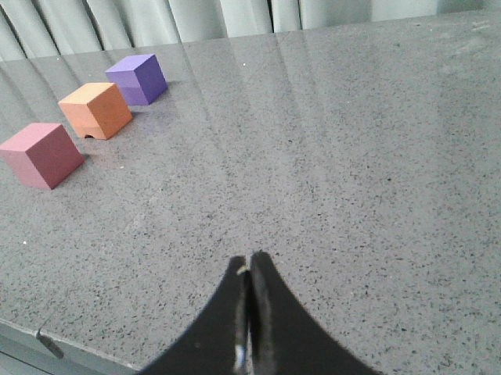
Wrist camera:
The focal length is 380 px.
The orange block at [96, 111] has a depth from the camera of 524 millimetres.
Seen from the camera, the purple block at [138, 79] lies at a depth of 582 millimetres.
In reality, the orange block at [96, 111] is 83 millimetres wide.
The orange block at [96, 111] and the pink-red block at [41, 153] sit about 99 millimetres from each other.
Measured from the camera, the pink-red block at [41, 153] is 456 millimetres away.
